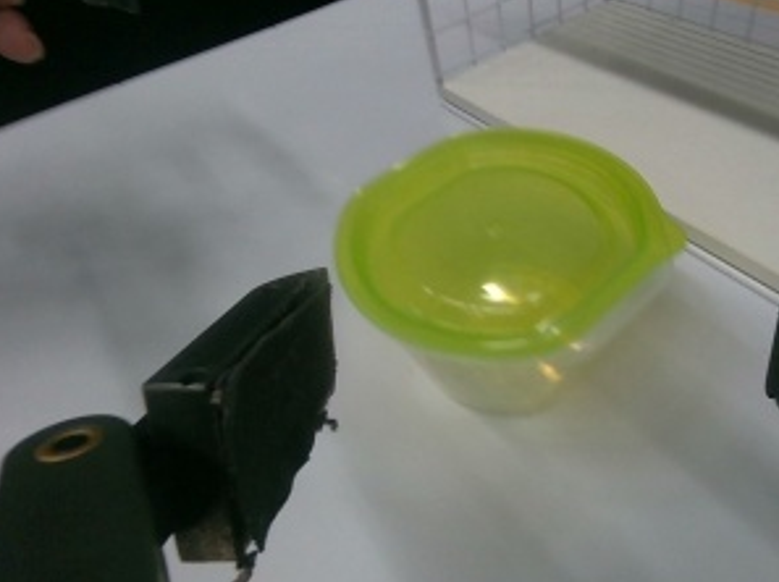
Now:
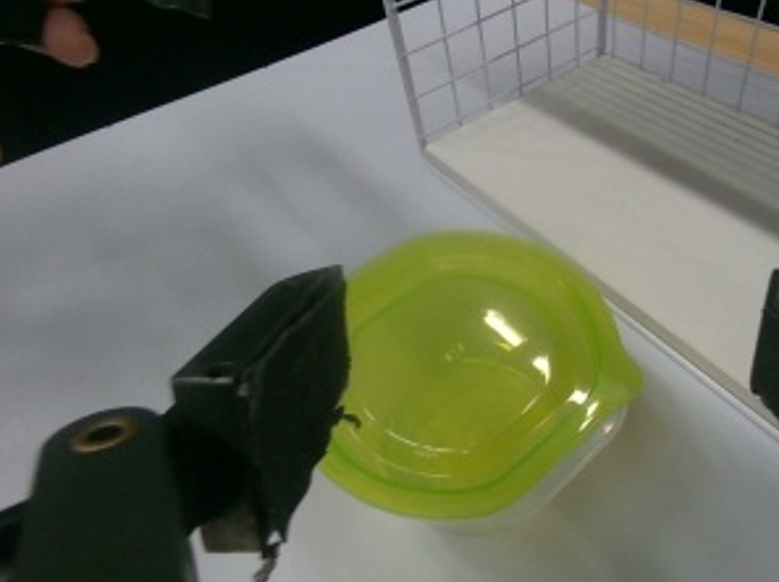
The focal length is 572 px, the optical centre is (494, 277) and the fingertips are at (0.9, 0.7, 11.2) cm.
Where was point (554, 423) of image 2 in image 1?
[598, 283]
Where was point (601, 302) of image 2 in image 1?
[638, 179]
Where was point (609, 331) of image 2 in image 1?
[651, 201]
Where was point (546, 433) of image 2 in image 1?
[590, 292]
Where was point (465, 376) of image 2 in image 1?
[502, 251]
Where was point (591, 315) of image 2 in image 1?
[630, 190]
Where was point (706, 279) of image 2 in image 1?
[727, 182]
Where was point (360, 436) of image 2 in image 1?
[400, 292]
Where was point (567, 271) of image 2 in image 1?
[603, 158]
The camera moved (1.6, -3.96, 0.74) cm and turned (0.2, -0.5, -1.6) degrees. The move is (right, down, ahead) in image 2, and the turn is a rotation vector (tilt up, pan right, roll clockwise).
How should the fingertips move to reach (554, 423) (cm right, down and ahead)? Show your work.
Same point in image 1: (598, 283)
Lens distortion: small
With the camera's turn undone = (598, 283) rotated by (-0.2, 0.5, 1.6) degrees = (603, 288)
Disparity in y = 288 − 423 = -135 px
Pixels from centre = 288 − 277 = 11 px
Depth = (focal length × move down − pixels from centre × move ahead) ÷ disparity = (572 × (-3.96) − 11 × 0.74) ÷ (-135) = (-2265.12 − 8.14) ÷ (-135) = -2273.26 ÷ (-135) = 16.8 cm
Right of the camera = (x − centre x) × depth ÷ focal length = (554 − 494) × 16.8 ÷ 572 = 1.8 cm
Down from the camera = (y − centre y) × depth ÷ focal length = (423 − 277) × 16.8 ÷ 572 = 4.3 cm
From the fingertips = (right, down, depth) − fingertips = (1.8, 4.3, 16.8) − (0.9, 0.7, 11.2) = (0.9, 3.6, 5.6) cm
If I closed now, would that point be between the fingertips? no
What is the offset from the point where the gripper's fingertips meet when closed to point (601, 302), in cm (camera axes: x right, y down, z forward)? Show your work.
Same point in image 1: (638, 179)
Lens distortion: small
With the camera's turn undone = (638, 179) rotated by (-0.2, 0.5, 1.6) degrees = (646, 185)
Disparity in y = 185 − 302 = -117 px
Pixels from centre = 185 − 277 = -92 px
Depth = (focal length × move down − pixels from centre × move ahead) ÷ disparity = (572 × (-3.96) − (-92) × 0.74) ÷ (-117) = (-2265.12 − (-68.08)) ÷ (-117) = -2197.04 ÷ (-117) = 18.8 cm
Right of the camera = (x − centre x) × depth ÷ focal length = (601 − 494) × 18.8 ÷ 572 = 3.5 cm
Down from the camera = (y − centre y) × depth ÷ focal length = (302 − 277) × 18.8 ÷ 572 = 0.8 cm
From the fingertips = (right, down, depth) − fingertips = (3.5, 0.8, 18.8) − (0.9, 0.7, 11.2) = (2.6, 0.1, 7.6) cm
If I closed now, would that point be between the fingertips? no
